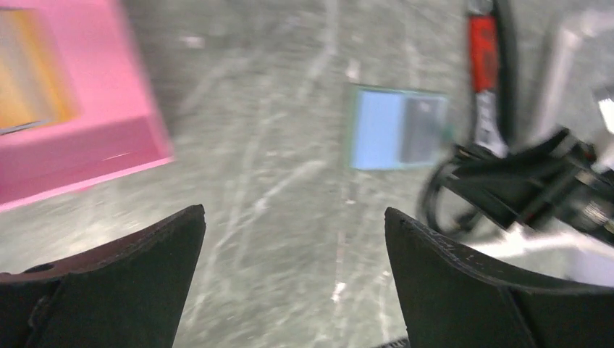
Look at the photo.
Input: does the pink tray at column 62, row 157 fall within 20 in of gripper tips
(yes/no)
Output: yes
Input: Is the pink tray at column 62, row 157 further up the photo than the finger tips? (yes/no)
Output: yes
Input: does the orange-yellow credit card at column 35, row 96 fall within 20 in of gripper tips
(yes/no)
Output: yes
